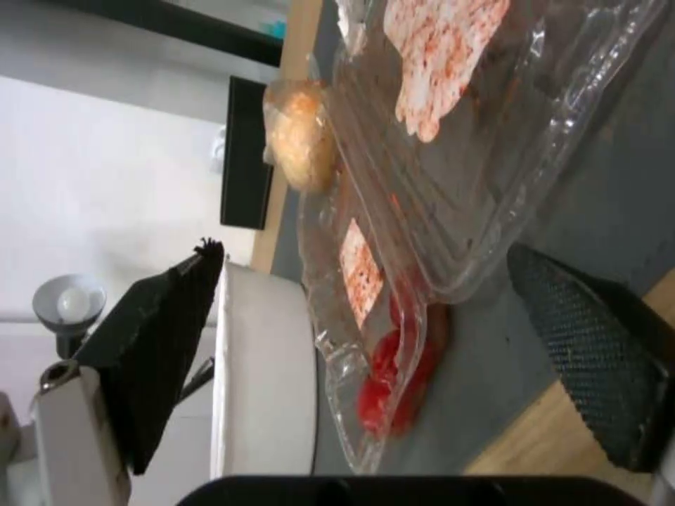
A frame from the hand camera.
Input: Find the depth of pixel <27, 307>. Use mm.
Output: Roughly 902 millimetres.
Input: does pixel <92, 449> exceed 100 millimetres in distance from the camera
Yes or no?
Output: no
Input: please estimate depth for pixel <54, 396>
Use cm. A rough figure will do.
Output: It's roughly 7 centimetres from the lens.
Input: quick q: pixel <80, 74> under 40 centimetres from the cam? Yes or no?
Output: no
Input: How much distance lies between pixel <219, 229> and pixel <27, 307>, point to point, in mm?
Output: Roughly 531 millimetres in a straight line.
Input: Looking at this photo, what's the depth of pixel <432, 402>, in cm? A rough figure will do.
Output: About 18 centimetres.
